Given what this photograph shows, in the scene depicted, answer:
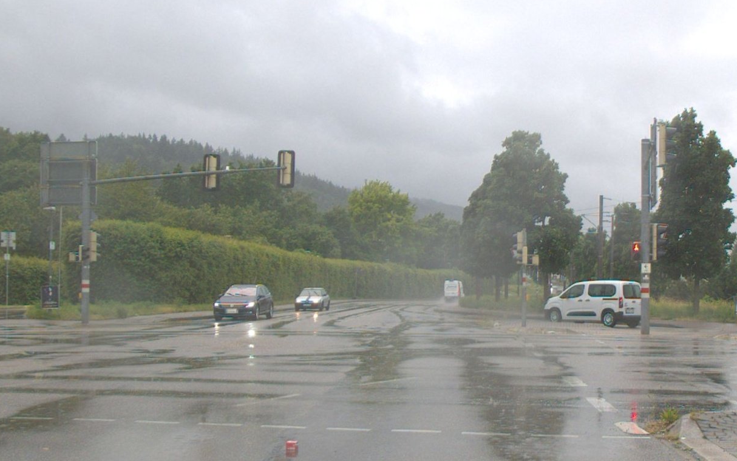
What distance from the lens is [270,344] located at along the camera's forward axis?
2397 centimetres

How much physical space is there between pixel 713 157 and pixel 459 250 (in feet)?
110

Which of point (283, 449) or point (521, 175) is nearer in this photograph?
point (283, 449)

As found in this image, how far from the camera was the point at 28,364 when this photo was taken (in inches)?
726

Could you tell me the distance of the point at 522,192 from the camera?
52.4 metres

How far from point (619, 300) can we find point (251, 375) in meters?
25.3

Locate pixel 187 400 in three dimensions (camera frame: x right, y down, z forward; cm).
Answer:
(-228, 206, 1265)

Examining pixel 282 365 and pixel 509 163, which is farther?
pixel 509 163

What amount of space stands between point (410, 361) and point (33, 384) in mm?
7079

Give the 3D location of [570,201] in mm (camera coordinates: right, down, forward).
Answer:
(11296, -1524, 54193)

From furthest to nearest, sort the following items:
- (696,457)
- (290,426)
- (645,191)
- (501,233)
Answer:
(501,233)
(645,191)
(290,426)
(696,457)

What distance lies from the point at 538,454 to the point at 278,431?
2.81m

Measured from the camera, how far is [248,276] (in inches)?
2595

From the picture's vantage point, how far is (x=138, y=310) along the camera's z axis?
43.7 m

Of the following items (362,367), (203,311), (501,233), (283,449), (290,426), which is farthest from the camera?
(501,233)

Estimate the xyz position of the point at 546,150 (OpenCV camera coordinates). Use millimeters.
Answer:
(9638, -4133, 52813)

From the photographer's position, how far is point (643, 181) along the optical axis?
31246 millimetres

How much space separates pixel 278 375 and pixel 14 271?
145ft

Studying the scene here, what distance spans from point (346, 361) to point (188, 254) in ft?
118

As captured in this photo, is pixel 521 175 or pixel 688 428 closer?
pixel 688 428

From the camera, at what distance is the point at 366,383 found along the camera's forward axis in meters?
14.8

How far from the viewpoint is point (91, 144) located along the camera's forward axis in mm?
39816

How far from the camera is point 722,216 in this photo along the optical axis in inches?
1724
